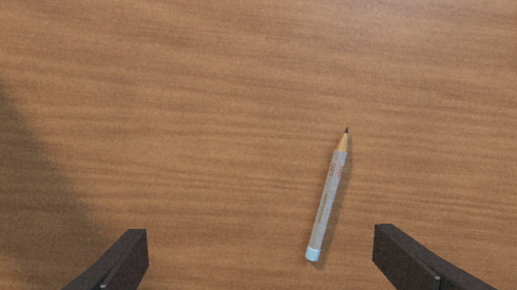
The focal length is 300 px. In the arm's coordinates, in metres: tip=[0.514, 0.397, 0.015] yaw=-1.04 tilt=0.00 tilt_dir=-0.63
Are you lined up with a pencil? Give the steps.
Pencil: pixel (327, 198)
Spot straight below the gripper: (252, 197)
Offset right in the image: about 0.047 m
Offset up in the image: about 0.001 m
Image right, in the arm's axes = (cos(yaw), sin(yaw)) = (cos(-1.04), sin(-1.04)) = (0.506, -0.862)
Image up, in the arm's axes = (-sin(yaw), cos(yaw)) = (0.862, 0.506)
Move = offset right * image right + offset up * image up = 0.047 * (0.506, -0.862) + 0.001 * (0.862, 0.506) = (0.025, -0.040) m
Target = tip + move = (0.514, 0.397) + (0.025, -0.040) = (0.539, 0.357) m
Length of the move = sqrt(0.025^2 + (-0.040)^2) = 0.047 m
Lined up (within 0.02 m)? 0.047 >= 0.02, so no
